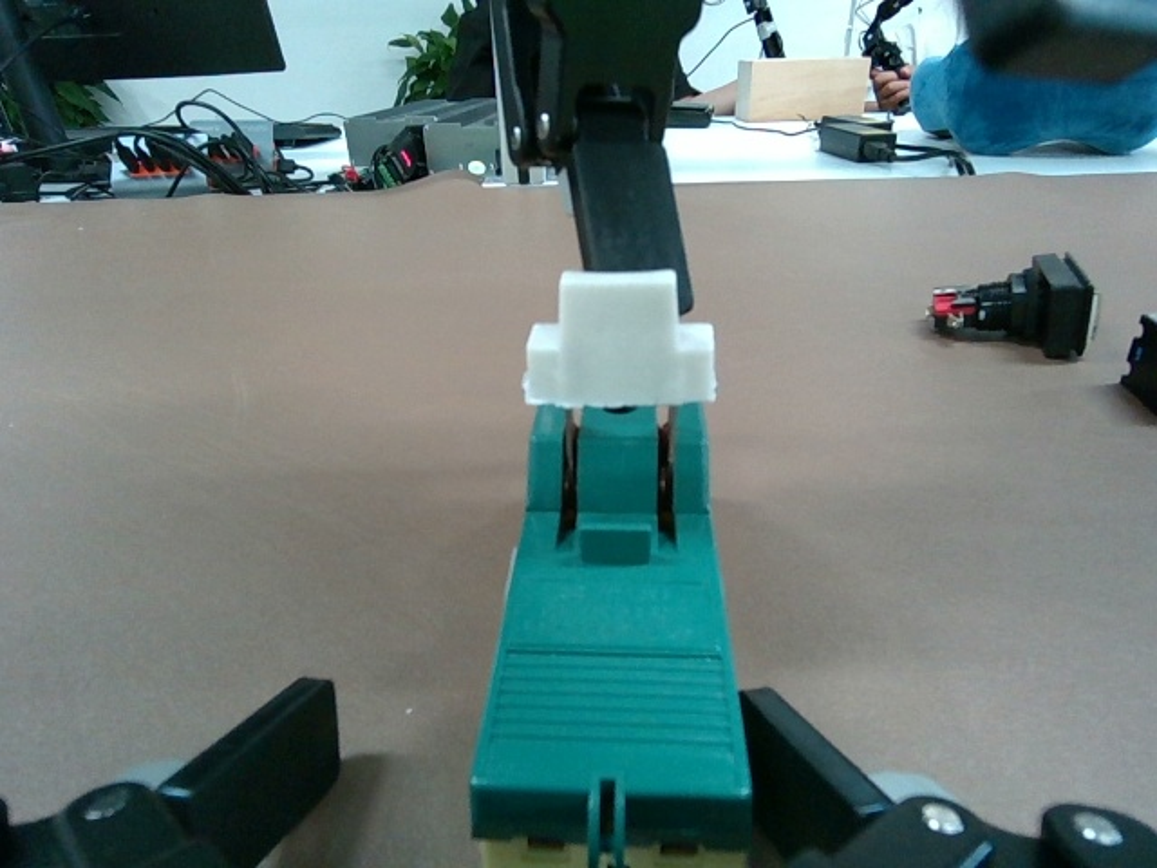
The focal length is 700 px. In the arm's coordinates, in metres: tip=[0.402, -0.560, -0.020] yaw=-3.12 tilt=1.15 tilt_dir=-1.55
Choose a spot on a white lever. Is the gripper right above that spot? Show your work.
White lever: pixel (620, 340)
Going straight down, the gripper lands at: (540, 706)
Offset right in the picture: about 0.020 m
Offset up in the picture: about 0.020 m
Picture right, in the arm's axes = (cos(yaw), sin(yaw)) = (cos(-3.12), sin(-3.12)) = (-1.000, -0.022)
Picture up, in the arm's axes = (-sin(yaw), cos(yaw)) = (0.022, -1.000)
Move = offset right * picture right + offset up * picture up = 0.020 * (-1.000, -0.022) + 0.020 * (0.022, -1.000) = (-0.020, -0.020) m
New position = tip + move = (0.402, -0.560) + (-0.020, -0.020) = (0.382, -0.580) m
Distance to move = sqrt((-0.020)^2 + (-0.020)^2) = 0.028 m
Lined up (within 0.02 m)? 0.028 >= 0.02, so no
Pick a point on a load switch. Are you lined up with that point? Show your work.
Load switch: pixel (610, 688)
Going straight down, the gripper lands at: (540, 706)
Offset right in the picture: about 0.015 m
Offset up in the picture: about -0.029 m, after correcting for the viewing angle (in raw pixels, the point is above the landing spot)
Picture right, in the arm's axes = (cos(yaw), sin(yaw)) = (cos(-3.12), sin(-3.12)) = (-1.000, -0.022)
Picture up, in the arm's axes = (-sin(yaw), cos(yaw)) = (0.022, -1.000)
Move = offset right * picture right + offset up * picture up = 0.015 * (-1.000, -0.022) + (-0.029) * (0.022, -1.000) = (-0.016, 0.029) m
New position = tip + move = (0.402, -0.560) + (-0.016, 0.029) = (0.386, -0.531) m
Distance to move = sqrt((-0.016)^2 + 0.029^2) = 0.033 m
Lined up (within 0.02 m)? 0.033 >= 0.02, so no
